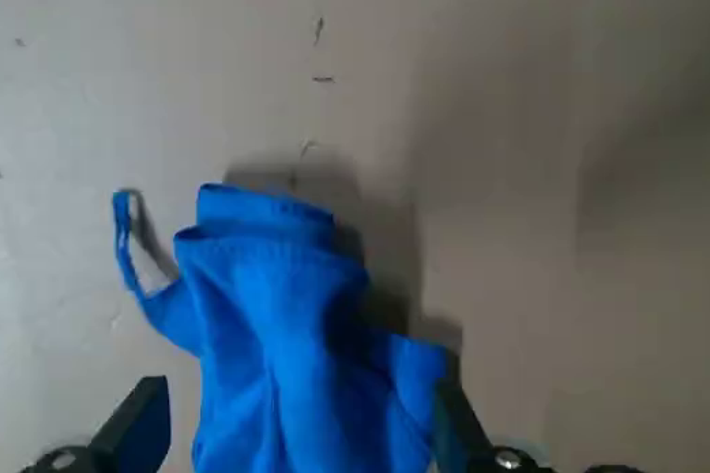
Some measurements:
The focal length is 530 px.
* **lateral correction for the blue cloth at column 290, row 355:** 0.8 cm left.
